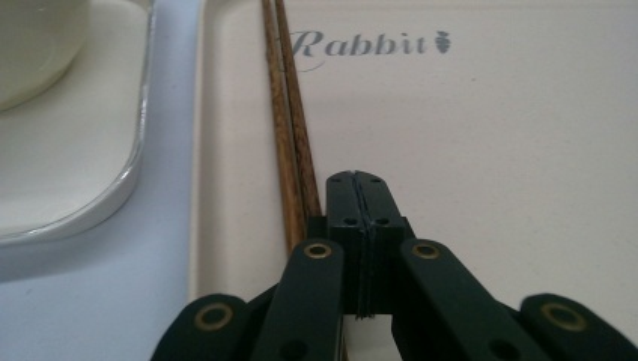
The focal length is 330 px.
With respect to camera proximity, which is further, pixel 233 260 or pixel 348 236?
pixel 233 260

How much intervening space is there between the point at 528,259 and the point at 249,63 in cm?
14.2

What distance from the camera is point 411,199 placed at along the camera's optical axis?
0.124 meters

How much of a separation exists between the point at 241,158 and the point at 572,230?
129mm

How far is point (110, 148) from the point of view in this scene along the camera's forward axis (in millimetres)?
123

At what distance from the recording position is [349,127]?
139mm

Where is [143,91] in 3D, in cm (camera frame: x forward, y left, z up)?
(13.4, 7.2, 3.7)

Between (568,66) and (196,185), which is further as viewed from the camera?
(568,66)

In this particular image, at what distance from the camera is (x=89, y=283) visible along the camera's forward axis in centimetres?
9.9

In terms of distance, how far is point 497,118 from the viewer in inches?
5.95

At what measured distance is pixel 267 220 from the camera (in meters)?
0.113

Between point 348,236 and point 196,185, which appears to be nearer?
point 348,236

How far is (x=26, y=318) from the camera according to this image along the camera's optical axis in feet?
0.304

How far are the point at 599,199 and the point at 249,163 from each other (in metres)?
0.142

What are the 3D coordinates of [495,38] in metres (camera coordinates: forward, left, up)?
(0.185, -0.101, 0.081)

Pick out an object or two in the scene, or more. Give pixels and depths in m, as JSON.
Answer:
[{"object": "chopsticks", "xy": [291, 113], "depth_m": 0.138}]

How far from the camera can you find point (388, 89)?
0.506 feet

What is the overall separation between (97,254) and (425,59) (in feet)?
0.545
